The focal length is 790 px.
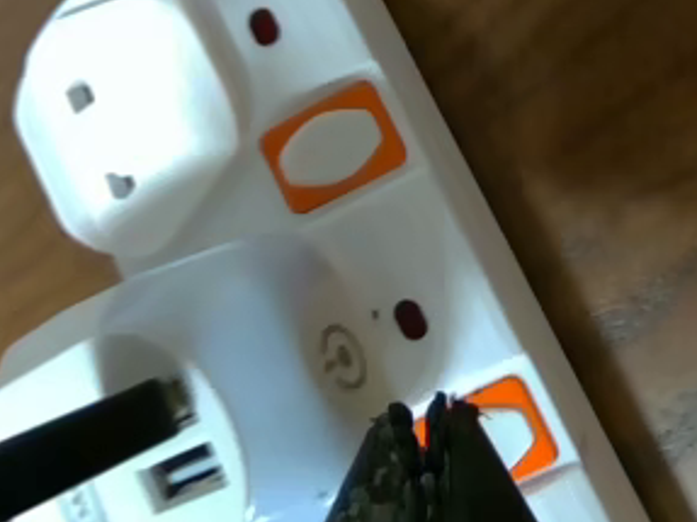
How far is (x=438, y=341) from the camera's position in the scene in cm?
13.1

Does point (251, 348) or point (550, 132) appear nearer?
point (251, 348)

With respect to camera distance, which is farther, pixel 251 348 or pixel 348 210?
pixel 348 210

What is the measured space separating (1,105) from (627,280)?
158 millimetres

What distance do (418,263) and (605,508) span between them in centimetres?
5.0

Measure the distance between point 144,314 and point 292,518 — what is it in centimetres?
3.5

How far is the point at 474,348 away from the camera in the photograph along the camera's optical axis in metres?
0.13

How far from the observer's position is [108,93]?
0.14m

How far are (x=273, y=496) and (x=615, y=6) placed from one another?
0.10 m

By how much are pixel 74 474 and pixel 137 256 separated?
2.35 inches

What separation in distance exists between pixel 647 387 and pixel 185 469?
80 millimetres

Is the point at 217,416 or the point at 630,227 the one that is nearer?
the point at 217,416

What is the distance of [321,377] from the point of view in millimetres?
108

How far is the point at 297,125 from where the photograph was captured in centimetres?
13.3

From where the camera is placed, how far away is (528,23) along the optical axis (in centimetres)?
13.7

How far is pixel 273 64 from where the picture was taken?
134mm

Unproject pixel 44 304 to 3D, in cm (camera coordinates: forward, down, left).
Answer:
(20.8, 1.1, 7.7)

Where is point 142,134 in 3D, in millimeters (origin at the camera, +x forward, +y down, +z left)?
(142, -23, 37)

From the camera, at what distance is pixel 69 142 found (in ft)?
0.50

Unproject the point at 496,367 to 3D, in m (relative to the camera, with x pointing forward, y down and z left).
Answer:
(0.130, 0.017, -0.025)

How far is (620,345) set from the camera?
140 millimetres
